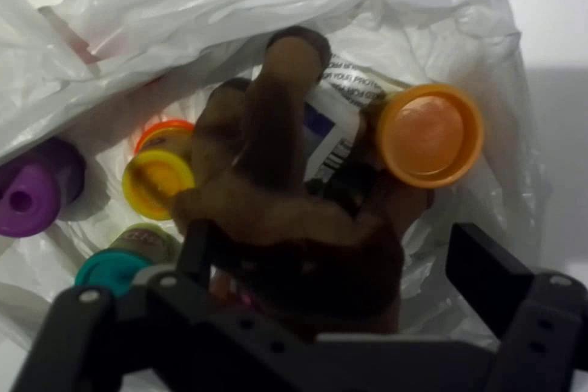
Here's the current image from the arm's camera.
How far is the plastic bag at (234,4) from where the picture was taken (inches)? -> 7.7 in.
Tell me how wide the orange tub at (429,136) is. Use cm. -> 5.1 cm.
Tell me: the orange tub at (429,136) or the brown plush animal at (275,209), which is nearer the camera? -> The brown plush animal.
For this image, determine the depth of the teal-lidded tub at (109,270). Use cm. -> 24.0 cm.
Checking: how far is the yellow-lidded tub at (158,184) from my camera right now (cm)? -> 22.3 cm.
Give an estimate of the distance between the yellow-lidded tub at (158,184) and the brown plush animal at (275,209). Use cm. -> 8.5 cm.
